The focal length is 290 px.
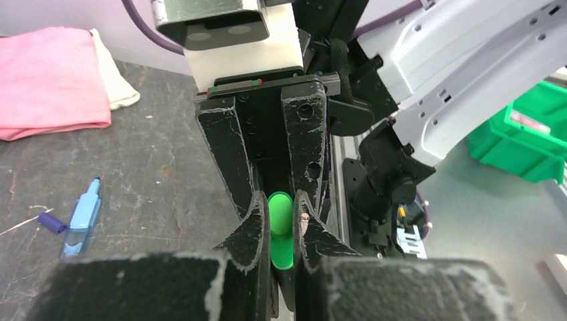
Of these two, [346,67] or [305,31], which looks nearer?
[305,31]

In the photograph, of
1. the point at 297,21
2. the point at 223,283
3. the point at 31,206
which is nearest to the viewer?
the point at 223,283

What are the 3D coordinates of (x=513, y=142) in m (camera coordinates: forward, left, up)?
(0.549, -0.433, 0.037)

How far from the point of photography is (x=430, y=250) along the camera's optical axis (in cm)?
43.0

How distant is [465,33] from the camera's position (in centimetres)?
22.8

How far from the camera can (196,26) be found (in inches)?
4.63

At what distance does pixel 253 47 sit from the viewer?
0.14m

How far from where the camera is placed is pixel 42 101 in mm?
404

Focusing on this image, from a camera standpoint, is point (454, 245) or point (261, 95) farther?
point (454, 245)

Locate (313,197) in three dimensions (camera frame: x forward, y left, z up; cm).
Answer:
(15.3, -1.4, -1.9)

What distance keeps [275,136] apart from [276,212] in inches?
2.39

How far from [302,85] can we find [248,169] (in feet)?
0.17

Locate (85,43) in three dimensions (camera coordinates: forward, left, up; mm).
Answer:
(492, 349, 202)

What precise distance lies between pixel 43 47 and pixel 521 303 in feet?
2.67

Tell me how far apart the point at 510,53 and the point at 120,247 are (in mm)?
447

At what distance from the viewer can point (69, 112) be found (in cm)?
41.2

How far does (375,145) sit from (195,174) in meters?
0.25

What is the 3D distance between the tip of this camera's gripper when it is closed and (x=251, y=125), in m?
0.04

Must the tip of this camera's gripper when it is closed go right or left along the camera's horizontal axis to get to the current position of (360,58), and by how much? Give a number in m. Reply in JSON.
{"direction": "right", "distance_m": 0.063}

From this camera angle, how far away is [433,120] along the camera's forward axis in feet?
1.02

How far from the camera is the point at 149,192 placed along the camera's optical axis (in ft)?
1.25

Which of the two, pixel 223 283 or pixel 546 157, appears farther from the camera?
pixel 546 157

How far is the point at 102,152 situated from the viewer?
1.331 ft

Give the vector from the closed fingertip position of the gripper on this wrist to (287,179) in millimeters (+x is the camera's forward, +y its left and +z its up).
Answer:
(39, -2, 7)

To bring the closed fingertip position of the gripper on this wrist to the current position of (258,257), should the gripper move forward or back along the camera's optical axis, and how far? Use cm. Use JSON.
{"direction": "back", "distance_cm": 8.0}

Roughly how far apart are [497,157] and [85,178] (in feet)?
2.37

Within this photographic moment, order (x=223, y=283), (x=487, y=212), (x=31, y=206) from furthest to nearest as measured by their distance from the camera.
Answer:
(x=487, y=212)
(x=31, y=206)
(x=223, y=283)
